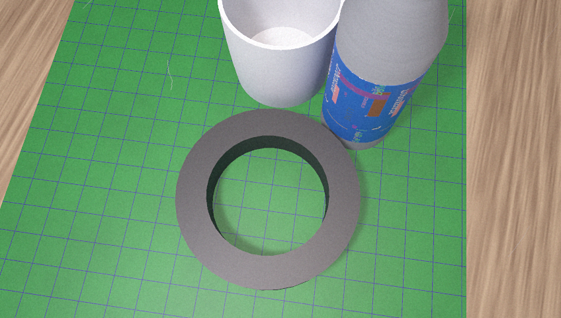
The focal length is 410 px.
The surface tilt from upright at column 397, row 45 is 21°.
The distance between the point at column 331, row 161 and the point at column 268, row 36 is 11.5 centimetres.
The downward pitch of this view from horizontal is 72°.
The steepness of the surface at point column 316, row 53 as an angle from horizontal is 90°.
